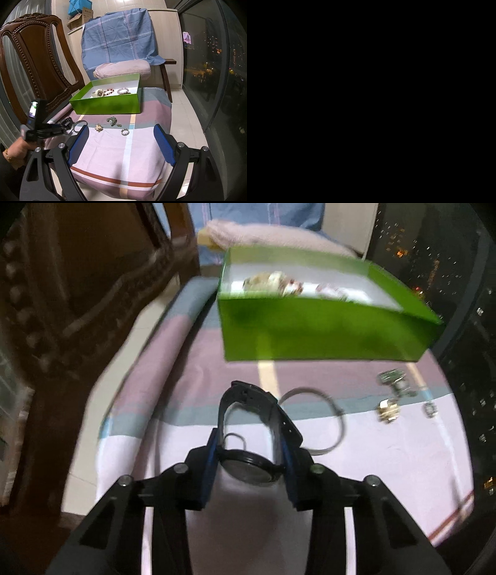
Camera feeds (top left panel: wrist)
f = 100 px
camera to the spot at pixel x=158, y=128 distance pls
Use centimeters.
About 10.0 cm.
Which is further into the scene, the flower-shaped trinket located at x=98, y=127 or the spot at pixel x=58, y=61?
The spot at pixel x=58, y=61.
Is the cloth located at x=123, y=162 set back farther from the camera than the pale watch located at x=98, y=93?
No.
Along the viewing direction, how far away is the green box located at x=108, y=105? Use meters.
About 0.312 m.
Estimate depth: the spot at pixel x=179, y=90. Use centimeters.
About 116.0 cm.
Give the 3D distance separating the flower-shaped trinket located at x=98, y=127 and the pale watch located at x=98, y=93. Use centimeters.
About 21.6 cm.
